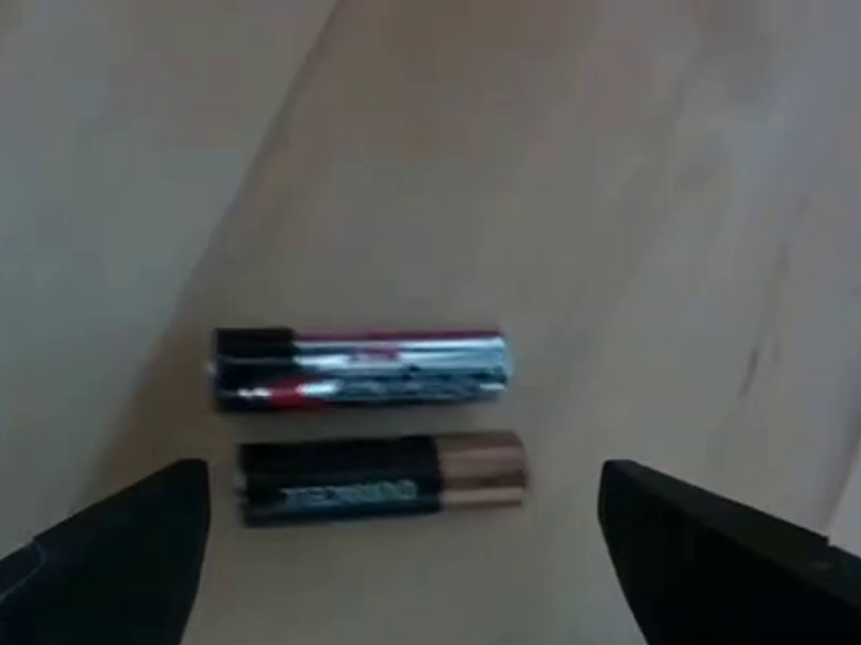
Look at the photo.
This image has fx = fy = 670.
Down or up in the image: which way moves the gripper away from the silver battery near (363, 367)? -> down
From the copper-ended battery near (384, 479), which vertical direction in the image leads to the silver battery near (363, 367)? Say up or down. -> up
